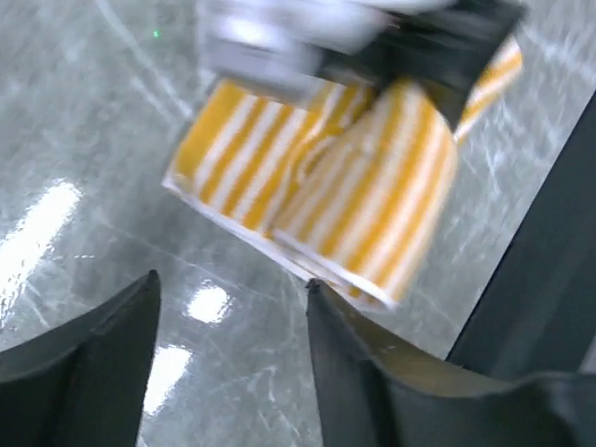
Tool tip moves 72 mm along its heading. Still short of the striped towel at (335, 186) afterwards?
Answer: Yep
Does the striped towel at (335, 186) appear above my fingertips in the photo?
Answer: Yep
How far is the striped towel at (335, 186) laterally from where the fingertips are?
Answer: Right: 5.0 cm
